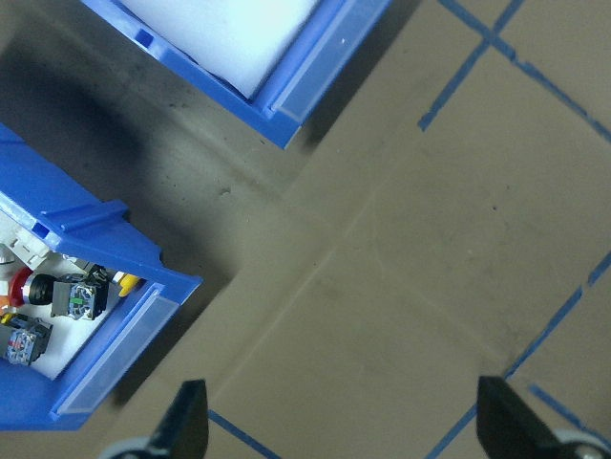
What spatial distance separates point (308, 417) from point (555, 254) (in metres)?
0.311

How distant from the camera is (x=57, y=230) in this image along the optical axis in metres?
0.317

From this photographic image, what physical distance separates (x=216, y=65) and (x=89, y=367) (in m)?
0.301

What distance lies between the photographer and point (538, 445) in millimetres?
109

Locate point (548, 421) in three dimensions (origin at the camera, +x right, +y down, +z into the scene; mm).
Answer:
(262, 211, 483)

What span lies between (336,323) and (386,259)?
0.086 m

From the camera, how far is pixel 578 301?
459 mm

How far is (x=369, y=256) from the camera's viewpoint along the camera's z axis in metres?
0.453

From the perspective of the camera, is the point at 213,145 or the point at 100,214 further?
the point at 213,145

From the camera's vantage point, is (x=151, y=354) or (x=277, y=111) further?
(x=151, y=354)

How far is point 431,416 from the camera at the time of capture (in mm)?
483

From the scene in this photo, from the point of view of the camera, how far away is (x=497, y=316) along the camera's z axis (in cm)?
46.2

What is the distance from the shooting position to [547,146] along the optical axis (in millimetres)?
432

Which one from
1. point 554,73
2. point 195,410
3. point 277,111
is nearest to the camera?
point 195,410

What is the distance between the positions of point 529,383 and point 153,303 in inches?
15.69

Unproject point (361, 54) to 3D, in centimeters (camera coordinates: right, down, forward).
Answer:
(4.9, -16.5, 41.9)

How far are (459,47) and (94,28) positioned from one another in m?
0.345

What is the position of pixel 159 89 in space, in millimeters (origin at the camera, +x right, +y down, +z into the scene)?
(-144, -134, 425)

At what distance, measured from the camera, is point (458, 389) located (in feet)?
1.566

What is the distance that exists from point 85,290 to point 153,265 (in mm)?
77

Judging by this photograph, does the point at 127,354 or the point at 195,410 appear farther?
the point at 127,354

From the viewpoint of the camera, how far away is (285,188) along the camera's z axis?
44.1 cm

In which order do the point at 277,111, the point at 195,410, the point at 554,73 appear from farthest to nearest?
the point at 554,73, the point at 277,111, the point at 195,410
